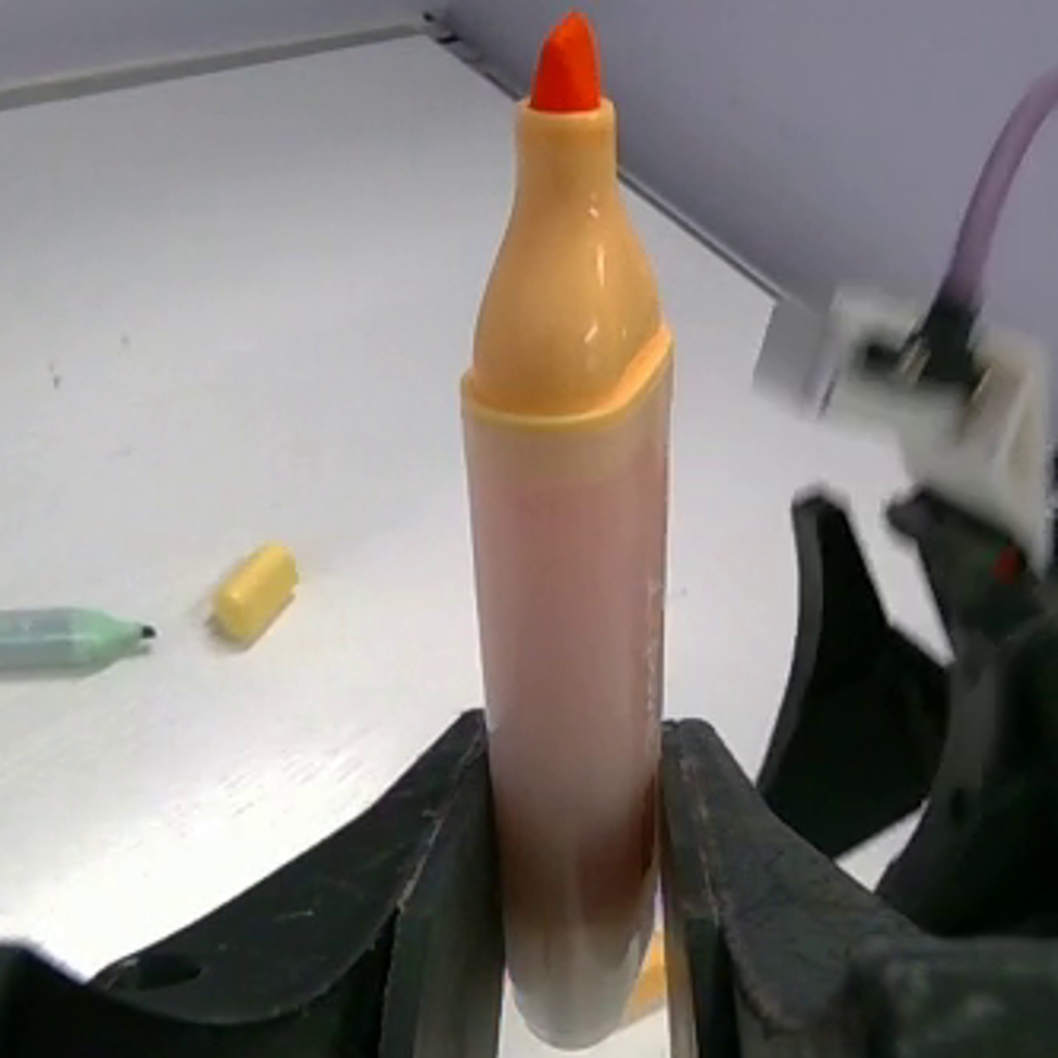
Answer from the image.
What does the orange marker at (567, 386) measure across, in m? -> 0.017
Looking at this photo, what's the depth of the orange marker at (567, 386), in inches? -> 3.9
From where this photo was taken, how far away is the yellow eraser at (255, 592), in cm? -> 50.9
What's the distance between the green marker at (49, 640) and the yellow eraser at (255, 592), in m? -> 0.080
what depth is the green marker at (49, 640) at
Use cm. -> 46.5
